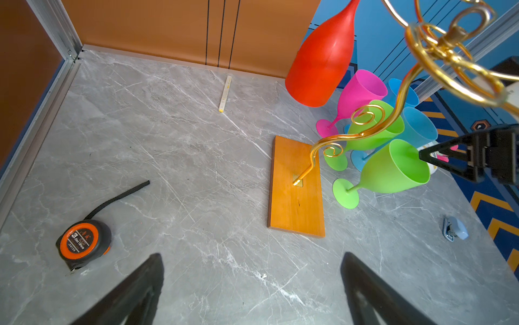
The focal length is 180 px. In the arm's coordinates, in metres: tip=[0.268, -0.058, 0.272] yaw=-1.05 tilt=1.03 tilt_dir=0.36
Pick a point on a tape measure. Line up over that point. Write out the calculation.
Tape measure: at (81, 241)
Going straight down, the gripper lands at: (211, 273)
Error right in the picture ~ -0.188 m
Error up in the picture ~ 0.036 m
Picture right, in the arm's axes = (cos(yaw), sin(yaw)) = (cos(-1.05), sin(-1.05)) = (0.498, -0.867)
Picture up, in the arm's axes = (-sin(yaw), cos(yaw)) = (0.867, 0.498)
Move = error right * picture right + error up * picture up = -0.188 * (0.498, -0.867) + 0.036 * (0.867, 0.498) = (-0.062, 0.181) m
New position = tip + move = (0.268, -0.058) + (-0.062, 0.181) = (0.206, 0.123) m
Length of the move = sqrt((-0.062)**2 + 0.181**2) = 0.191 m
Lined up to begin with (within 0.02 m)? 0.191 >= 0.02, so no
